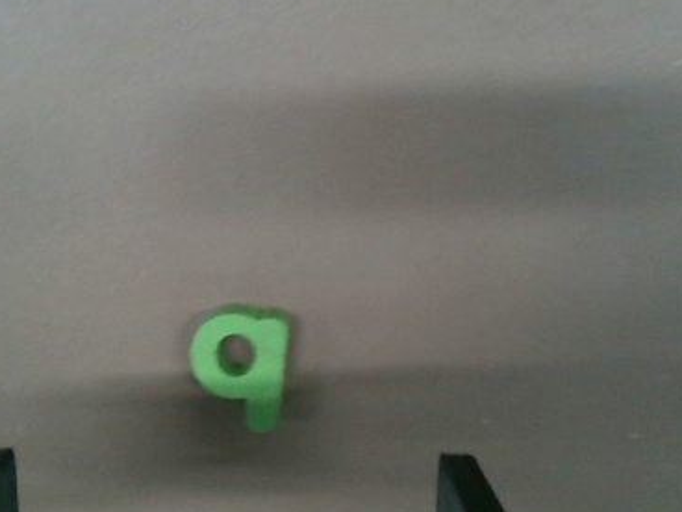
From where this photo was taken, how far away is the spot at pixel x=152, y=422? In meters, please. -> ~0.199 meters
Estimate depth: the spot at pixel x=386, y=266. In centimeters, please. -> ~18.8 centimeters
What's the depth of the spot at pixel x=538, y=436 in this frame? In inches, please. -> ~8.0 inches
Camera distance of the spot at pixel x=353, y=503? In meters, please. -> ~0.207 meters
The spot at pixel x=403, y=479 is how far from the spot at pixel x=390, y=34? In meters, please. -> ~0.120 meters
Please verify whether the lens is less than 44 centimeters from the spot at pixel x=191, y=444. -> Yes
